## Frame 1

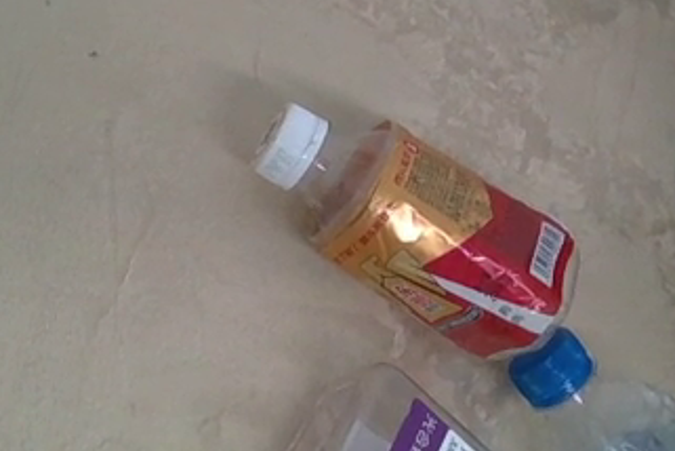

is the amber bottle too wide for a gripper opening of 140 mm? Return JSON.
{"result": false}
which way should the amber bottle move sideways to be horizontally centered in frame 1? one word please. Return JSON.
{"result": "left"}
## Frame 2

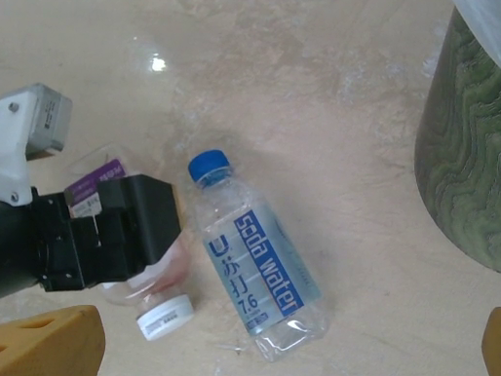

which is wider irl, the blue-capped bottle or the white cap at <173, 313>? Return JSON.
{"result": "blue-capped bottle"}
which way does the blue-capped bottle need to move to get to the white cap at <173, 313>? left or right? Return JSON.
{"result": "left"}
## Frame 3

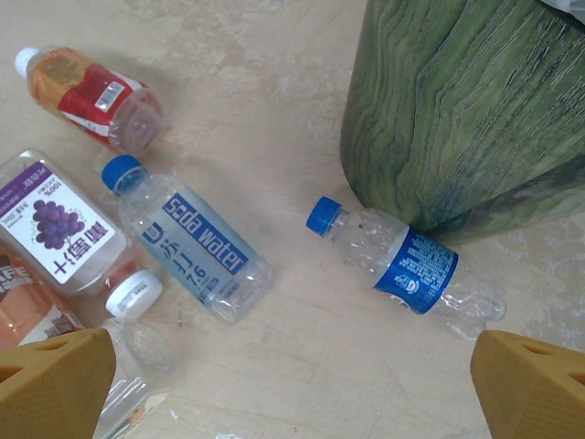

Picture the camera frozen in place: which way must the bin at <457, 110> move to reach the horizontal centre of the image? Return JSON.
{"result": "left"}
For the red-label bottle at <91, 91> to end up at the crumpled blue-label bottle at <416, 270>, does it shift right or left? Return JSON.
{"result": "right"}
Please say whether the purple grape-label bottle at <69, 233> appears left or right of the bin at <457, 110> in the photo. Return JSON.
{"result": "left"}
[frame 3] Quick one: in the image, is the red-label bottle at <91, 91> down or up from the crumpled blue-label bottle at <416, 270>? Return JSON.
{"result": "up"}
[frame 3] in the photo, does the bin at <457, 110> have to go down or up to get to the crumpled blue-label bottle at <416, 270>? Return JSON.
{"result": "down"}
